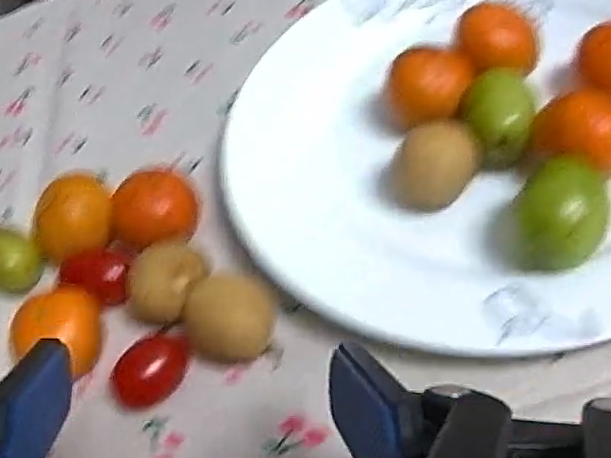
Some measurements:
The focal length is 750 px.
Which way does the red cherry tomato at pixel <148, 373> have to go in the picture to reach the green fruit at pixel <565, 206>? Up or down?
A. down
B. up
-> B
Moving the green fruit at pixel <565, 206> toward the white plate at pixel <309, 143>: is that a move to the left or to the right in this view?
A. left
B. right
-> A
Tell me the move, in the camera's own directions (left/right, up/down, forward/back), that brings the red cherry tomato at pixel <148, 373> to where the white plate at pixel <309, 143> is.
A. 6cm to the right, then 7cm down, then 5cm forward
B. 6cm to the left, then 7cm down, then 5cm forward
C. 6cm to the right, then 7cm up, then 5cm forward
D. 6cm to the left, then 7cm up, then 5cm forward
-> C
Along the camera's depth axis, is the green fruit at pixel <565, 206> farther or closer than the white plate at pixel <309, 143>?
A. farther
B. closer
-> B
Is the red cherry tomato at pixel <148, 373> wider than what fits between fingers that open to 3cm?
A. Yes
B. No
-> B
